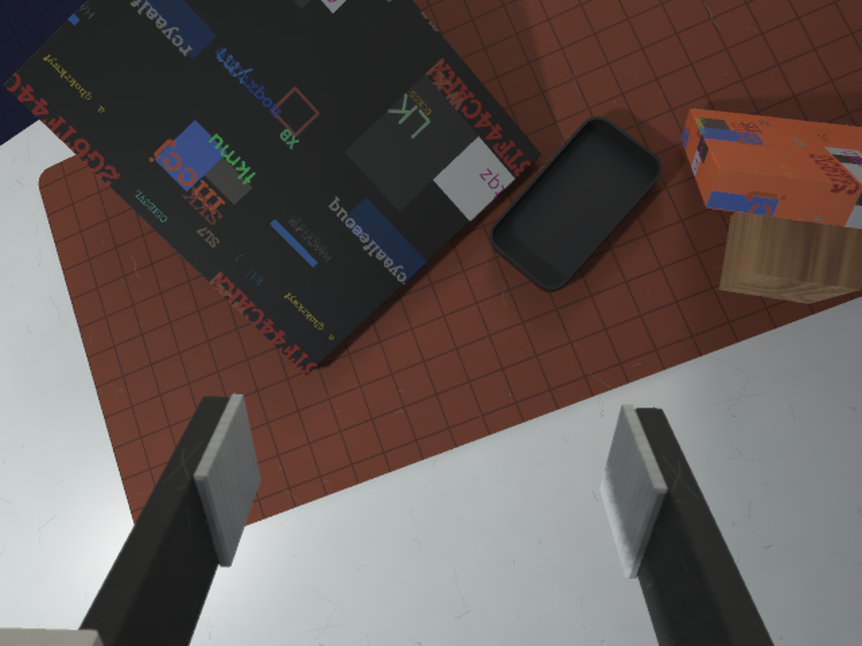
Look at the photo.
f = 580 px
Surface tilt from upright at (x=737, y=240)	0°
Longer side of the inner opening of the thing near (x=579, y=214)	0.089 m
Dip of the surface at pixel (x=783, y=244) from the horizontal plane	0°
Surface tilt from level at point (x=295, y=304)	22°
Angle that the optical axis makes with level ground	79°
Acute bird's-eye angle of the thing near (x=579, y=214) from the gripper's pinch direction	49°
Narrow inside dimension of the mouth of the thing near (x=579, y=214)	0.047 m
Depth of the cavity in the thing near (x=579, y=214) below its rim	0.010 m
